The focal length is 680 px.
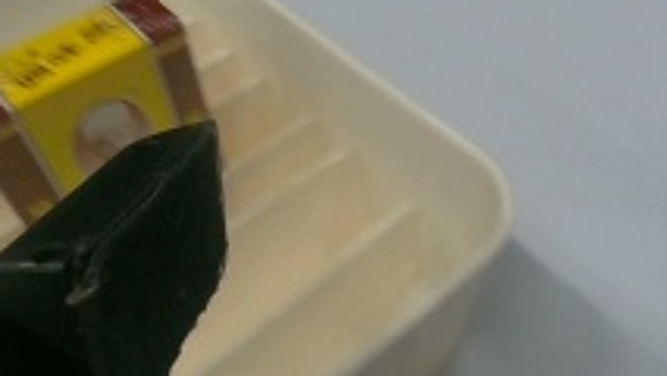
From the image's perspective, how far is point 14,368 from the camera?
0.07 metres

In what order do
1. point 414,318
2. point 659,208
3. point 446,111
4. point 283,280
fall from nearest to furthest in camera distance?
point 414,318 → point 283,280 → point 659,208 → point 446,111

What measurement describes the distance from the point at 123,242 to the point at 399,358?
127 mm

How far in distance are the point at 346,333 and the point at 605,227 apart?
0.410 feet

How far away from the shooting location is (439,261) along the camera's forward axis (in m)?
0.23

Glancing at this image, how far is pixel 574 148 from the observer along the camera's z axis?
307mm

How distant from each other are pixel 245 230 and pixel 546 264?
0.414ft

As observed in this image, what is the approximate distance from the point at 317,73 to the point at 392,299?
83 millimetres

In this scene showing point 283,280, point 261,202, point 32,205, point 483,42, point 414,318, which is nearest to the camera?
point 414,318

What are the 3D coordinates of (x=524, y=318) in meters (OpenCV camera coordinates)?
(0.074, 0.050, 0.260)

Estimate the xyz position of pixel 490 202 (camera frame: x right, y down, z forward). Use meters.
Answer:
(0.045, 0.004, 0.191)

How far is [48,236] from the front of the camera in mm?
71

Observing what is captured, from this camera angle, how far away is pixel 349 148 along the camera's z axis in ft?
0.78

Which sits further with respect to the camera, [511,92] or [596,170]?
[511,92]

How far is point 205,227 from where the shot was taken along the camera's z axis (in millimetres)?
90

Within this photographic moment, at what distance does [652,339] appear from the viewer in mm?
250

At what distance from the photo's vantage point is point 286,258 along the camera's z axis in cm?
24.5

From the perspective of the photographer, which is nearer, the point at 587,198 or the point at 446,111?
the point at 587,198

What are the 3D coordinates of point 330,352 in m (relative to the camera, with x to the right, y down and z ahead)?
(0.000, 0.055, 0.235)

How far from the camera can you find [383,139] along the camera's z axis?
222mm

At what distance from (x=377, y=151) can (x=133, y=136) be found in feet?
0.25

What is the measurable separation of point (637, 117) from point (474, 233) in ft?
0.53

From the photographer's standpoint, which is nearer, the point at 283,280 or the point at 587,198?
the point at 283,280
